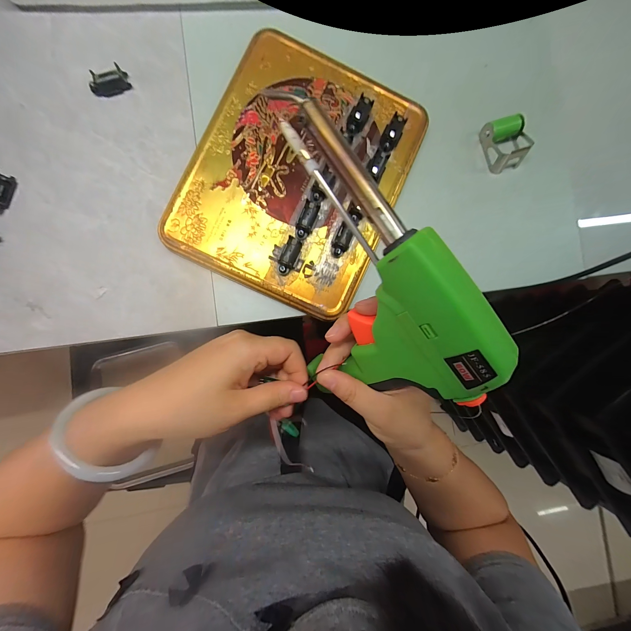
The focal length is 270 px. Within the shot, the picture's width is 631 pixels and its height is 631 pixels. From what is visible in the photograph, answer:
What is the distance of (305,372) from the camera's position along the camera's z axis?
0.647 ft

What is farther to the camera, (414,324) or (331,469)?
(331,469)

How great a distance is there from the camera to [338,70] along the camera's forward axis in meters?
0.27

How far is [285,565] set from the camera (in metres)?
0.20

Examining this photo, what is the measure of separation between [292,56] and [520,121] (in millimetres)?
235

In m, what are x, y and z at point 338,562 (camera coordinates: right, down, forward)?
(0.018, 0.186, 0.204)

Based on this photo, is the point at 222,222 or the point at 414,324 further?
the point at 222,222

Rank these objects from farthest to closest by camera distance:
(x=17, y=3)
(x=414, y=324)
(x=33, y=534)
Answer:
(x=17, y=3)
(x=33, y=534)
(x=414, y=324)

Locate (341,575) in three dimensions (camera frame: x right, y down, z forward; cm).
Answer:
(1.9, 18.4, 19.2)

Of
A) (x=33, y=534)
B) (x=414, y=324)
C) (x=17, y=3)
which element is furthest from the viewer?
(x=17, y=3)

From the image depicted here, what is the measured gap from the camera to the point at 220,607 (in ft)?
0.53

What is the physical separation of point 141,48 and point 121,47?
19 millimetres

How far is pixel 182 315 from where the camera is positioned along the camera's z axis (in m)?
0.26

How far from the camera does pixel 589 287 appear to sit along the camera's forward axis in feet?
2.35

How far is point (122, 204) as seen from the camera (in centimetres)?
26.3

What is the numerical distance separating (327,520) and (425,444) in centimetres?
10.0

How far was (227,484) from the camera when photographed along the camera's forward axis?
32.6 cm

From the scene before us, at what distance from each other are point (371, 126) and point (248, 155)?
0.12m

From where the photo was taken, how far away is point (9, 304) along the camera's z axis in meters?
0.25

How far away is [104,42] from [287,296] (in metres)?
0.31

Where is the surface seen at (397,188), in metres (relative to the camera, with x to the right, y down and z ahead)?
(0.081, -0.126, 0.269)

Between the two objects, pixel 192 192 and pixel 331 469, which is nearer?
pixel 192 192

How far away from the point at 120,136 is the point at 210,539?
1.188 ft
